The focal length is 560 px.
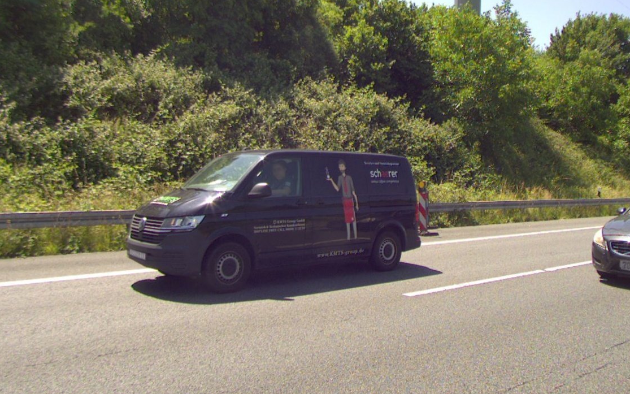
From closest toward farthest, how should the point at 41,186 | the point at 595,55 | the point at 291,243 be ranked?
the point at 291,243 < the point at 41,186 < the point at 595,55

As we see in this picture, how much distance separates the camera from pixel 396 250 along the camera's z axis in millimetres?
9451

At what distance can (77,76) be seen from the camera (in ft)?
57.9

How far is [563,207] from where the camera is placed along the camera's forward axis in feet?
79.6

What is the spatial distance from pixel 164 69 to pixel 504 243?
14.0 meters

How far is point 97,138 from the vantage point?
1597 cm

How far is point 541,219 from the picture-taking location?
22.3 metres

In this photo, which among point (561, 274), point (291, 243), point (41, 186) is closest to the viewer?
point (291, 243)

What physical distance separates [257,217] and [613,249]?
5.16 meters

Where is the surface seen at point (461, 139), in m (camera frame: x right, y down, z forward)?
(7.65, -2.89, 28.81)

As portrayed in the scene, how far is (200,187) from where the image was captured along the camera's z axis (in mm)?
8175

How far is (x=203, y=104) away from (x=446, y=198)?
966 centimetres

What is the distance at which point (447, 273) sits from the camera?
9.02 metres

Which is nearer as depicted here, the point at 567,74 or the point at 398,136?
the point at 398,136

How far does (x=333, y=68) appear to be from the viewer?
27.1 m

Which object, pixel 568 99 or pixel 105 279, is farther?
pixel 568 99

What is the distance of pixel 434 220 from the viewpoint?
59.5 feet

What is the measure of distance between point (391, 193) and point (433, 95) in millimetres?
22456

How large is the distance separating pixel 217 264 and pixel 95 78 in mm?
13918

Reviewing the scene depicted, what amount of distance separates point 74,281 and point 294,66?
18769mm

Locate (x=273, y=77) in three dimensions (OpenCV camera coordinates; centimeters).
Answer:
(-182, -510, 2491)

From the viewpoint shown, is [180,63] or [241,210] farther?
[180,63]

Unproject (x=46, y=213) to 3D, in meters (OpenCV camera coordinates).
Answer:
(-5.41, 0.32, 11.55)
